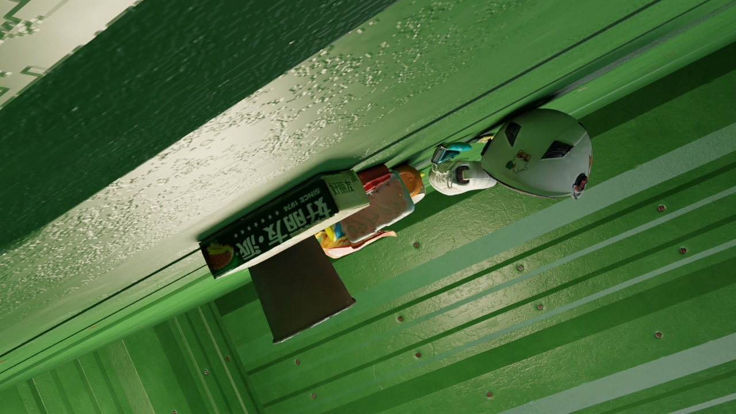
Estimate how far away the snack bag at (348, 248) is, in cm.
130.9
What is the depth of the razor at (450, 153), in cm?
106.4
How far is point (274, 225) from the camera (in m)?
0.750
